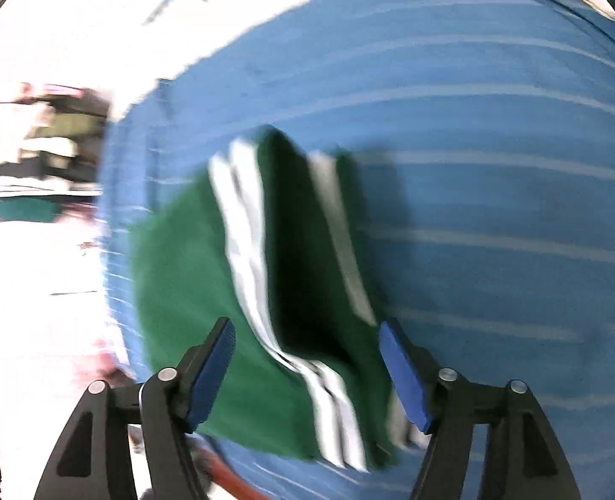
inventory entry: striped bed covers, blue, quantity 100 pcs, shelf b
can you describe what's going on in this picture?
a gripper with two dark arms and blue pads is held over a dark green piece of fabric with white stripes. the fabric is lying on a blue striped cover that looks like bedding. the background on the left is blurry, with what looks like a stack of folded fabric.
Of the two, the spot at (233, 131) and the blue striped bedspread at (500, 186), which one is farther back?
spot at (233, 131)
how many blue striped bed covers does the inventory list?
the inventory lists 100 pcs of them.
distance from camera to the spot at (461, 133) (centimeters)? Digits only.
21
Does the spot at (479, 220) appear deeper in the image than the spot at (408, 251)?
No.
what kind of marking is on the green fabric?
white stripes
the depth at the spot at (523, 305) (centimeters)? Digits only.
18
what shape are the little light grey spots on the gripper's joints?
round, like small circles
